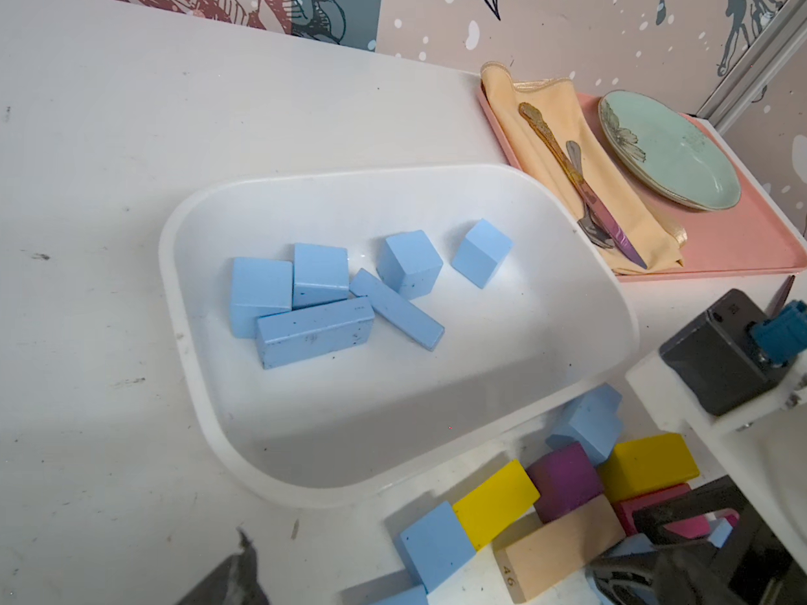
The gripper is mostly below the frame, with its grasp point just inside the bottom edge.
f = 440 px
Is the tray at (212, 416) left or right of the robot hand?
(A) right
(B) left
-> B
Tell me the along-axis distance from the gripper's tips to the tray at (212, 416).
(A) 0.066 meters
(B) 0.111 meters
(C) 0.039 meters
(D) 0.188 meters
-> A
